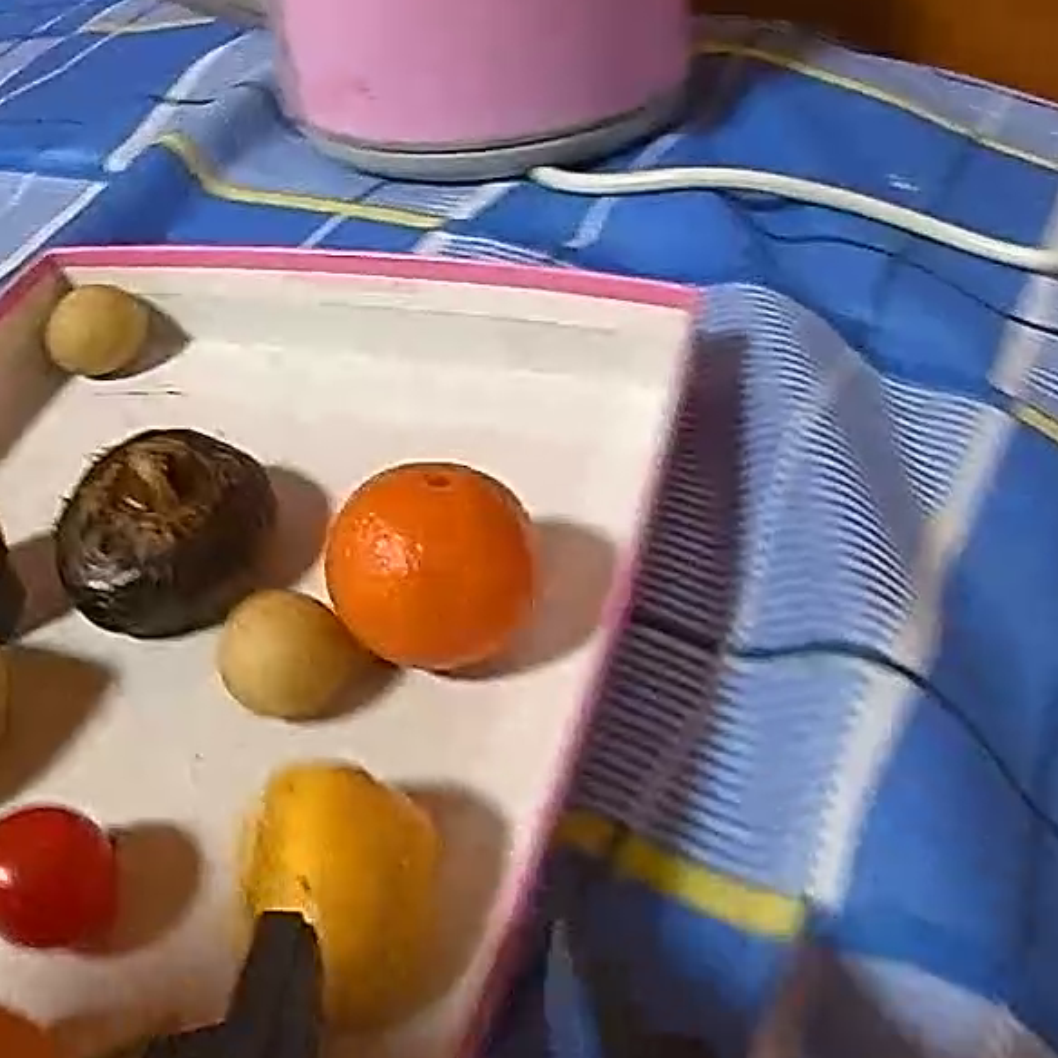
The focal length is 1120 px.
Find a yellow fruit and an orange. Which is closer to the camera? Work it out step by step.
Yellow fruit: pixel (341, 850), depth: about 16.5 cm
Orange: pixel (432, 548), depth: about 19.6 cm
Comparison: 16.5 < 19.6
Closer to the camera: yellow fruit
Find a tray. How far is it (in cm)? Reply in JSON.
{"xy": [341, 366], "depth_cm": 28.4}
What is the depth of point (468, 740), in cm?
20.8
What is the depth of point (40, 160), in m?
0.406
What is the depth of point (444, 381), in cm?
27.4
